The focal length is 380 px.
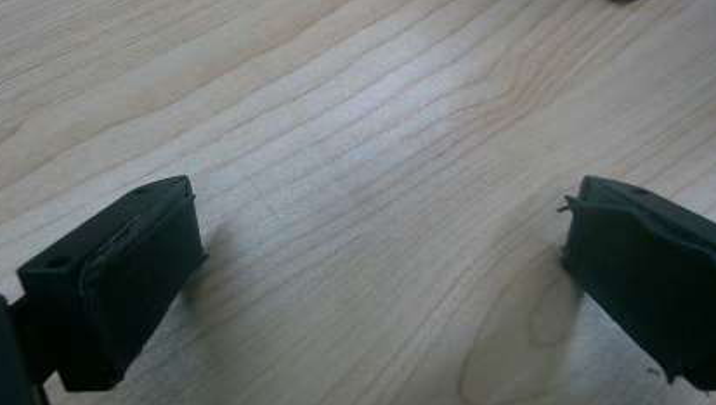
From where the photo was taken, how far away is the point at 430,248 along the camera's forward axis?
11.2cm

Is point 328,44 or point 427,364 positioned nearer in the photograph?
point 427,364

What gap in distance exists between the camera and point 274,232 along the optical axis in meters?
0.112

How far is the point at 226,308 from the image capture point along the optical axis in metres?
0.104

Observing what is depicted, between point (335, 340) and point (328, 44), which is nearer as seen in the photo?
point (335, 340)

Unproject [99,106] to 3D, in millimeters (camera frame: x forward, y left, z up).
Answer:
(126, 87, 33)

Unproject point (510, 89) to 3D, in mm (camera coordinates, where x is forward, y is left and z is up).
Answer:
(131, -53, 40)

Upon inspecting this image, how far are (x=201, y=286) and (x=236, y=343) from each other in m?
0.019

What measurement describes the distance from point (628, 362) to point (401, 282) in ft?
0.212

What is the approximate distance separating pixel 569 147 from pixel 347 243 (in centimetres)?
7.8

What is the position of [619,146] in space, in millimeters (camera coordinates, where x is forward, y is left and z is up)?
(122, -85, 18)

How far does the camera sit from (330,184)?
0.118m

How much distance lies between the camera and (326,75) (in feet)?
0.434

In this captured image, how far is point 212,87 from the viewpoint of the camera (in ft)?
0.426

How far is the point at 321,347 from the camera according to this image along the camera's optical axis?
10.2 cm

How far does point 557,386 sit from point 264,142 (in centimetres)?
11.0

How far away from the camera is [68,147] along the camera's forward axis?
120mm

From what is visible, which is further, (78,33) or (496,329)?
(78,33)

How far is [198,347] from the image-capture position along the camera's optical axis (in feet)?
0.330

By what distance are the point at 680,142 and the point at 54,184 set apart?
199mm

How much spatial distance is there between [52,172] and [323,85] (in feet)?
0.297
